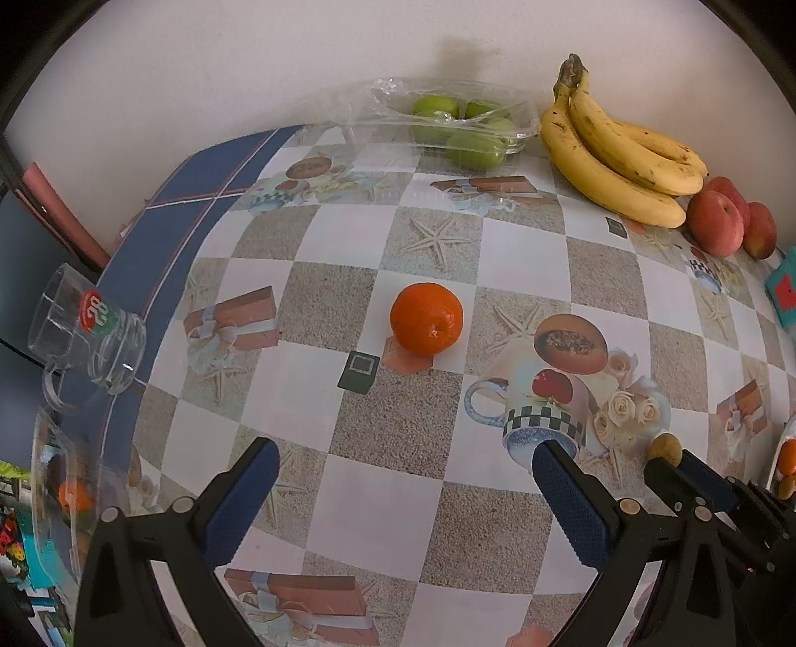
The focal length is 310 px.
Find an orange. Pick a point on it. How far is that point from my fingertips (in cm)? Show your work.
Where the fingertips would meet: at (402, 430), depth ~ 13.1 cm
Orange: at (427, 317), depth ~ 15.6 cm
Forward = object depth - fingertip depth = 15.6 - 13.1 = 2.5 cm
Right of the fingertips ~ 1.2 cm
Down from the fingertips ~ -5.2 cm
Total distance = sqrt(forward**2 + right**2 + down**2) = sqrt(2.5**2 + 1.2**2 + (-5.2)**2) = 5.9 cm
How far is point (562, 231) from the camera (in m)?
0.205
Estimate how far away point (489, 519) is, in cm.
14.3
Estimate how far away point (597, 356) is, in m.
0.169
